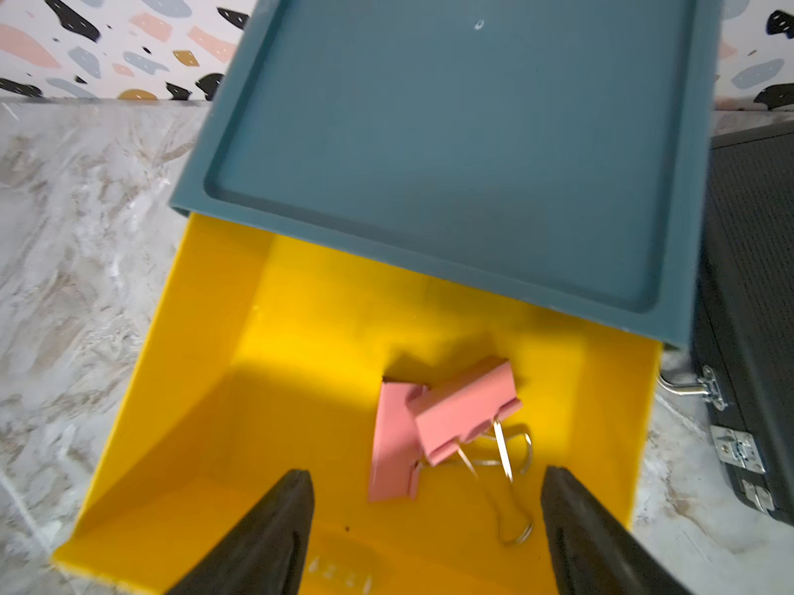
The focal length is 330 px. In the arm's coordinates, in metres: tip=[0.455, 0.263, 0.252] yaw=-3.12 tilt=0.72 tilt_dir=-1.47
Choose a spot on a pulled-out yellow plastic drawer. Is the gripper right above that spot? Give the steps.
Pulled-out yellow plastic drawer: pixel (207, 411)
Where the gripper would land: (440, 451)
Error right in the image ≈ -0.118 m
Error up in the image ≈ 0.014 m
Image right, in the arm's axes = (cos(yaw), sin(yaw)) = (cos(-3.12), sin(-3.12)) = (-1.000, -0.022)
Image up, in the arm's axes = (-sin(yaw), cos(yaw)) = (0.022, -1.000)
Move = error right · image right + error up · image up = -0.118 · (-1.000, -0.022) + 0.014 · (0.022, -1.000) = (0.118, -0.011) m
New position = tip + move = (0.455, 0.263) + (0.118, -0.011) = (0.573, 0.252) m
Distance to move = √(0.118² + (-0.011)²) = 0.119 m
Lined up (within 0.02 m)? 0.119 ≥ 0.02, so no
